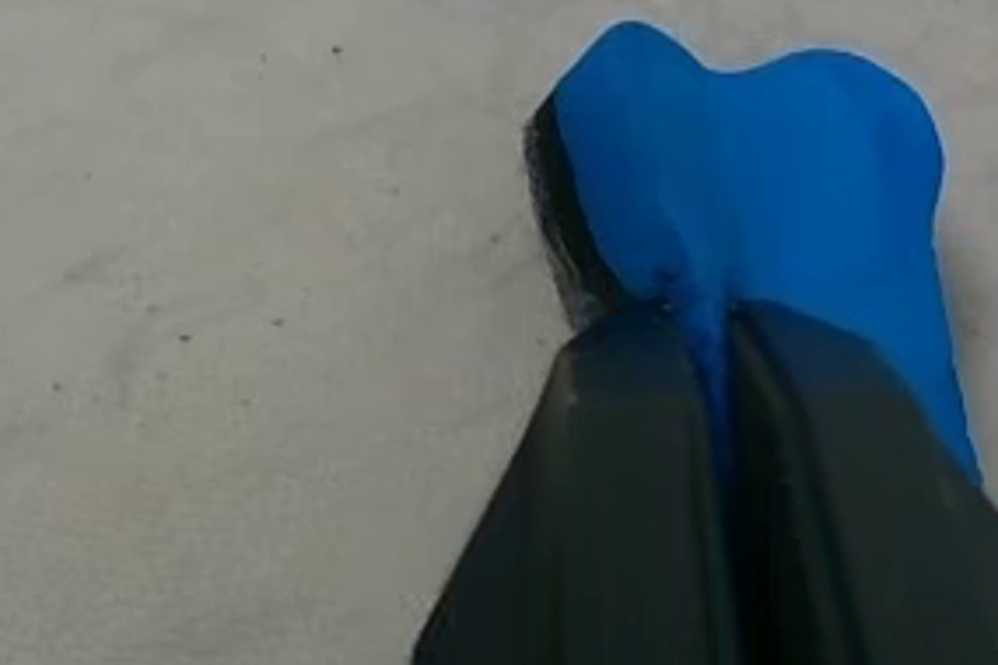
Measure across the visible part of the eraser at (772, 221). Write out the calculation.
Physical size ~ 3.7 cm
Endpoints: (527, 144), (941, 275)
Size in pixels = sqrt((941 - 527)**2 + (275 - 144)**2) = 434 px
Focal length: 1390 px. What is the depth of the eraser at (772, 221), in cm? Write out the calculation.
Depth = focal length * physical size / size in pixels = 1390 * 3.7 / 434 = 11.9 cm
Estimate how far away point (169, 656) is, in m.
0.101
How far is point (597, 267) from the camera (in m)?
0.108
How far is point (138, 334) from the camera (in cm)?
11.5
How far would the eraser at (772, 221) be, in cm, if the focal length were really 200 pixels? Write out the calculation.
Depth = focal length * physical size / size in pixels = 200 * 3.7 / 434 = 1.7 cm
